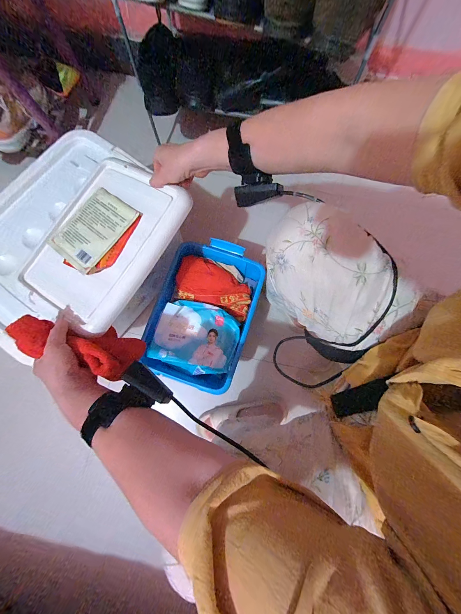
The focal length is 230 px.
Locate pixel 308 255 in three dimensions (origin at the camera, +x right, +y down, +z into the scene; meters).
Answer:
(0.093, -0.062, 0.280)

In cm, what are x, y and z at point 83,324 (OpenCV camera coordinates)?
(-24.6, 2.9, 39.1)

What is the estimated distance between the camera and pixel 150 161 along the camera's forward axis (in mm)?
1045

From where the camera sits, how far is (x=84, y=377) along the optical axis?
0.328 m

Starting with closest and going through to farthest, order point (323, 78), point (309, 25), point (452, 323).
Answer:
point (452, 323), point (309, 25), point (323, 78)

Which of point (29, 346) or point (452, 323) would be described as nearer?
point (452, 323)

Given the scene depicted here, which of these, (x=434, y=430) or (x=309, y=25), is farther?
(x=309, y=25)

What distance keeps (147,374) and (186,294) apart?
0.275 m

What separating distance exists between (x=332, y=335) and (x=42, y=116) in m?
0.980

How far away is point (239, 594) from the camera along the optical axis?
137 millimetres

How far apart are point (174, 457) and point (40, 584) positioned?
0.806 meters

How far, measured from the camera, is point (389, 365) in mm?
306

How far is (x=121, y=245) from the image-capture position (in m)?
0.422

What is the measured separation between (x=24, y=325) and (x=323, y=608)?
1.422 ft

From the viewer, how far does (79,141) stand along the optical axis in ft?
1.693

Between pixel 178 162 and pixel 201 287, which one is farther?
pixel 201 287

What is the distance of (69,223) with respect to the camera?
0.441 meters

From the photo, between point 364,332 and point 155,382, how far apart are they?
303mm

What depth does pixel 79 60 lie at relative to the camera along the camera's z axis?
2.454ft

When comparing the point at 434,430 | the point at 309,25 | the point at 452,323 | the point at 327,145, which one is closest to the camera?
the point at 434,430

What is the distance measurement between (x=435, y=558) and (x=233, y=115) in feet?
2.865

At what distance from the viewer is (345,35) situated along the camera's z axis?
0.450 m

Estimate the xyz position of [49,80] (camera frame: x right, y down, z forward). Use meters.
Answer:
(-0.577, -0.725, 0.748)
